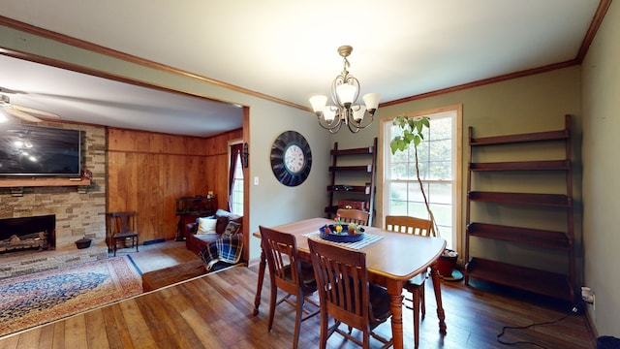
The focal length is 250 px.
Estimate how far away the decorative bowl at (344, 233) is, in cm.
198.5
